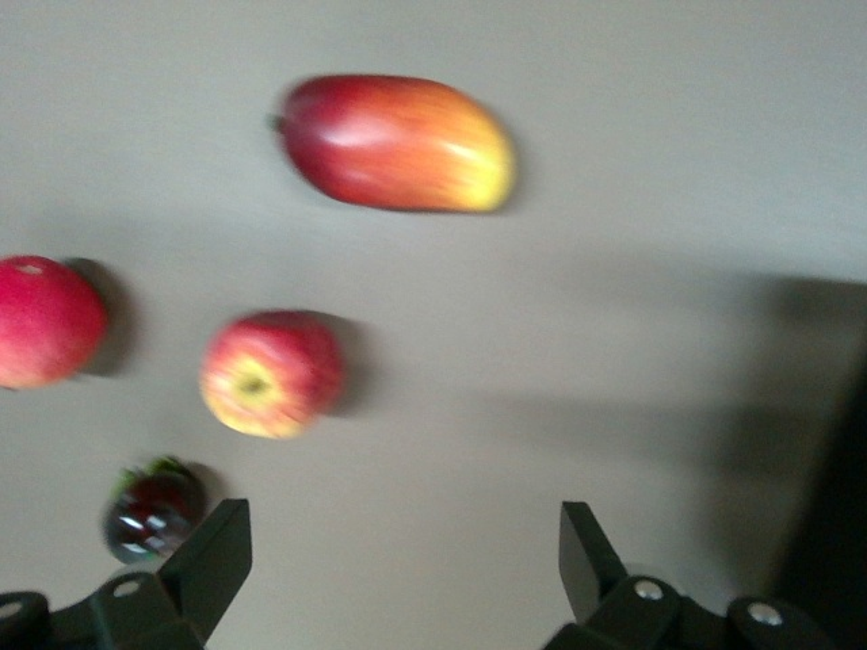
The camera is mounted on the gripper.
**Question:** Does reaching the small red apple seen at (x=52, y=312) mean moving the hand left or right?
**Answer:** That's left.

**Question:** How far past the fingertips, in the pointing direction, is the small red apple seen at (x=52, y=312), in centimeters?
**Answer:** Close to 14.0 centimeters.

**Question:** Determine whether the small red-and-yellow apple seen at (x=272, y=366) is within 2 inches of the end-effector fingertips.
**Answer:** no

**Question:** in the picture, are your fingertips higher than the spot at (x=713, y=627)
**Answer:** Yes.

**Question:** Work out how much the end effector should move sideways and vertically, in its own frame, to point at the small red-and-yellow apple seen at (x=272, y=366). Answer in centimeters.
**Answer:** You'd move 7.4 centimeters left and 3.5 centimeters up.

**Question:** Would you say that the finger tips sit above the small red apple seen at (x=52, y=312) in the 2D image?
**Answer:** No.

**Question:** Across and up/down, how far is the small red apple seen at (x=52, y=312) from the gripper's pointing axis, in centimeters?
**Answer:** It's 21.1 centimeters left and 6.1 centimeters up.

